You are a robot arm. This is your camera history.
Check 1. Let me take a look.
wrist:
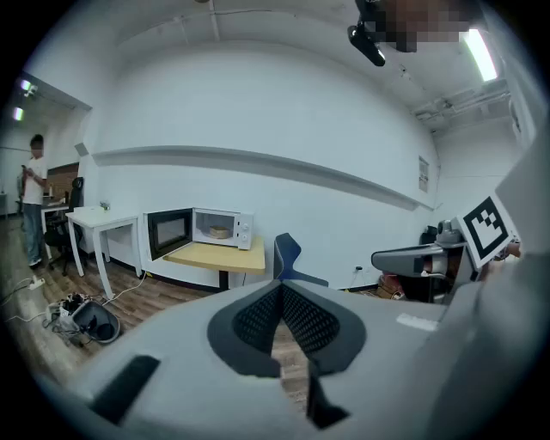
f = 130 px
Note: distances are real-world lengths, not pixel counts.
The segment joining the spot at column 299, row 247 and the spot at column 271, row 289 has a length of 50.5 inches.
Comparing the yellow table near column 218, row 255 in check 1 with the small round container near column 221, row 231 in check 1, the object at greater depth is the small round container.
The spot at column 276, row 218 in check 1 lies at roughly 50.9 inches from the camera.
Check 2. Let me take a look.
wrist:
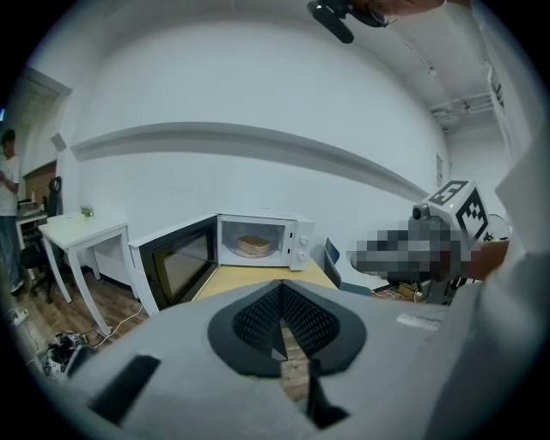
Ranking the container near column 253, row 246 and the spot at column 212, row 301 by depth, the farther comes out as the container near column 253, row 246.
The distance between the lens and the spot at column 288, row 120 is 28.1 inches.
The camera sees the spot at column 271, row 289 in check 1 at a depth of 3.6 inches.
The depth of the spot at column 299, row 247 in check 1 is 52.3 inches.
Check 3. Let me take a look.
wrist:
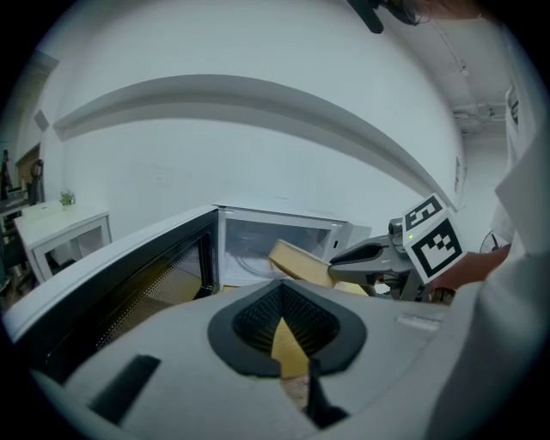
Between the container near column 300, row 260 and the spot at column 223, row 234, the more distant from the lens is the spot at column 223, row 234.
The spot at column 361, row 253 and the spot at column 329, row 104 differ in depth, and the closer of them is the spot at column 361, row 253.
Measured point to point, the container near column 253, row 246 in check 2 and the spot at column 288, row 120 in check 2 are 31.3 inches apart.
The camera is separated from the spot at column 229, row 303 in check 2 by 2.8 inches.
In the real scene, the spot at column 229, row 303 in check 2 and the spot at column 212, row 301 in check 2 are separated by 0.5 inches, point to point.
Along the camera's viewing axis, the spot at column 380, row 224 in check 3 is 34.3 inches out.
